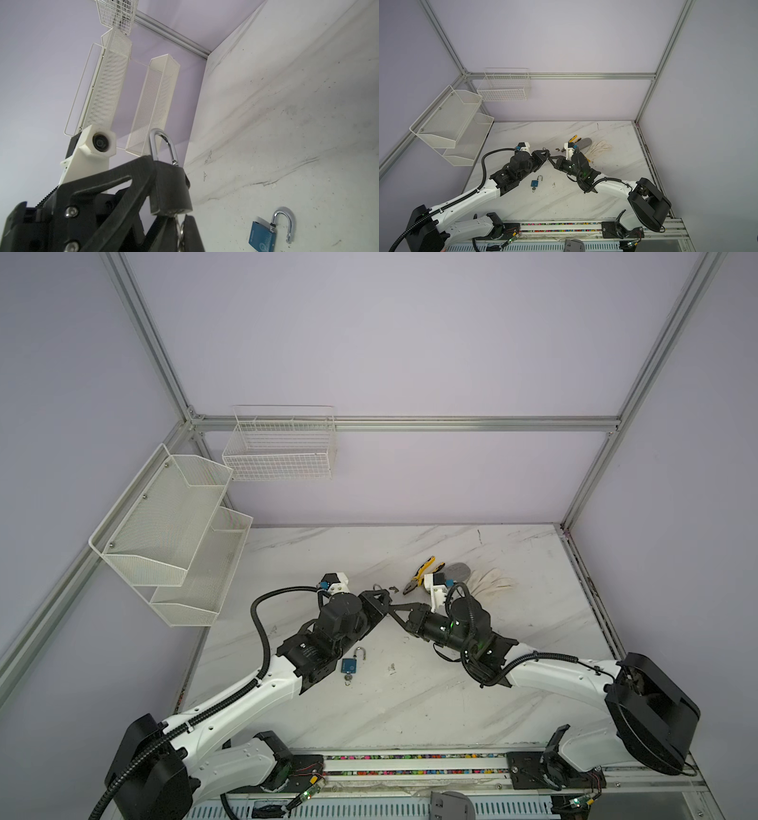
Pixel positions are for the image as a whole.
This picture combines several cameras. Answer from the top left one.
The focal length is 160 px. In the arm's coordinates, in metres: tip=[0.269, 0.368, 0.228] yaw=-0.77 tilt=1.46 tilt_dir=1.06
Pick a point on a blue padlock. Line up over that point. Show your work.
Blue padlock: at (262, 241)
Spot straight below the gripper: (177, 224)
Gap right in the picture ≈ -0.110 m (measured in the arm's xy plane; from this camera angle, the point appears right of the landing spot)
Gap up in the picture ≈ 0.037 m (measured in the arm's xy plane; from this camera angle, the point appears below the landing spot)
Picture right, in the arm's axes = (cos(yaw), sin(yaw)) = (cos(-0.77), sin(-0.77)) = (0.718, -0.696)
Picture up, in the arm's axes = (-sin(yaw), cos(yaw)) = (0.696, 0.718)
Move = gap right · picture right + gap up · picture up = -0.110 · (0.718, -0.696) + 0.037 · (0.696, 0.718) = (-0.053, 0.103) m
Target = tip + move = (0.269, 0.368) + (-0.053, 0.103) = (0.216, 0.471) m
Distance to move = √((-0.053)² + 0.103²) = 0.116 m
Lined up before moving (within 0.02 m)? 0.116 ≥ 0.02, so no
